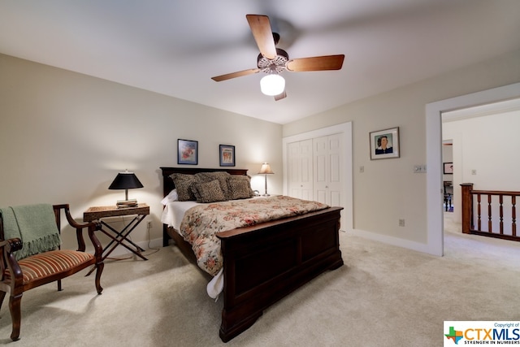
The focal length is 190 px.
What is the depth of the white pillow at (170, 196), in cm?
302.5
